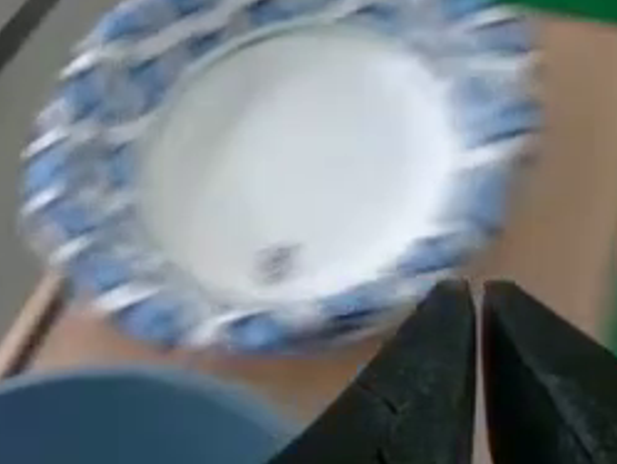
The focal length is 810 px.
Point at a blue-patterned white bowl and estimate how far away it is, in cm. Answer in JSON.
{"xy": [288, 127], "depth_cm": 33.0}
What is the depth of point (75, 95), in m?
0.30
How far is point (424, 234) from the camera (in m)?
0.26
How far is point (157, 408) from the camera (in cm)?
18.7
